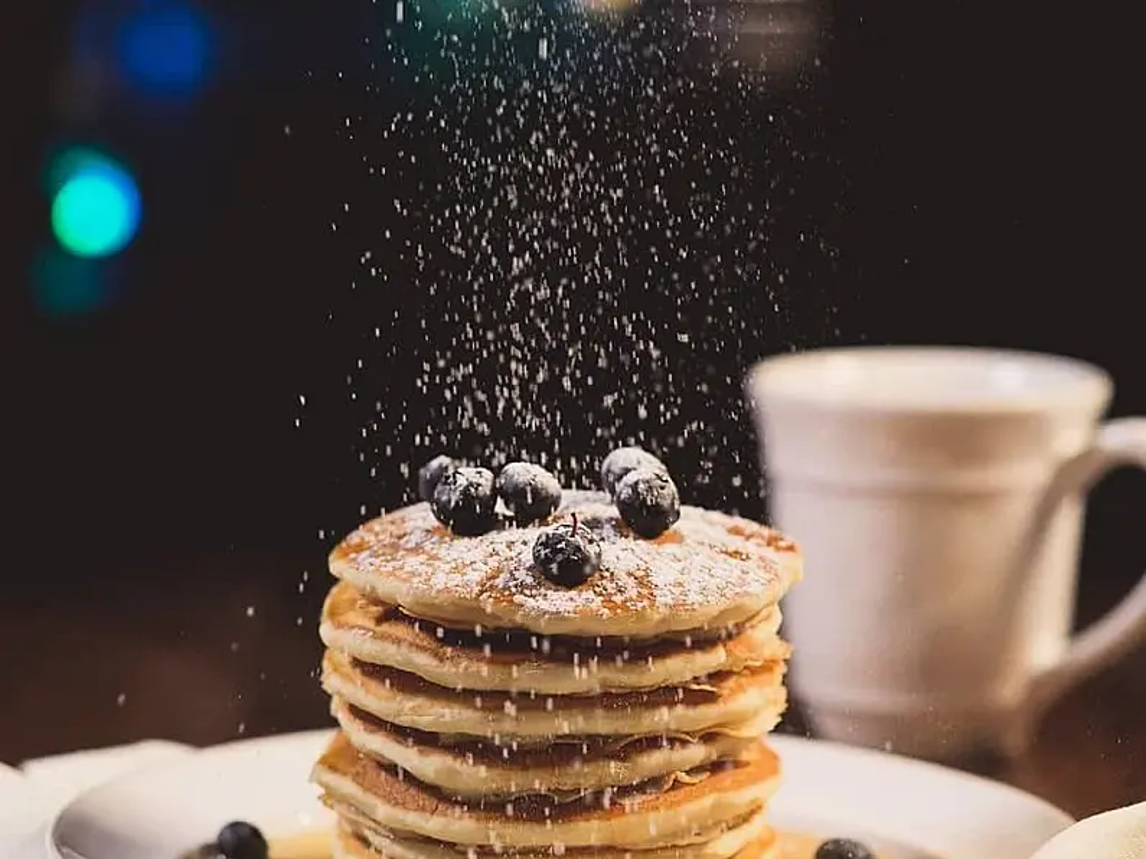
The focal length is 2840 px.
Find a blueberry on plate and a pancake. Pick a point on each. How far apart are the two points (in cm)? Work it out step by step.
Blueberry on plate: pixel (567, 554), depth ≈ 63.0 cm
Pancake: pixel (606, 604), depth ≈ 62.6 cm
Difference across the image ≈ 1.4 cm
Depth difference = 63.0 − 62.6 = 0.4 cm
Total distance = √(difference across the image² + depth difference²) = √(1.4² + 0.4²) = 1.5 cm
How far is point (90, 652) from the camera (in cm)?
91.9
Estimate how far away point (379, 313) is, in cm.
80.2
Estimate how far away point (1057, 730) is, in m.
0.847
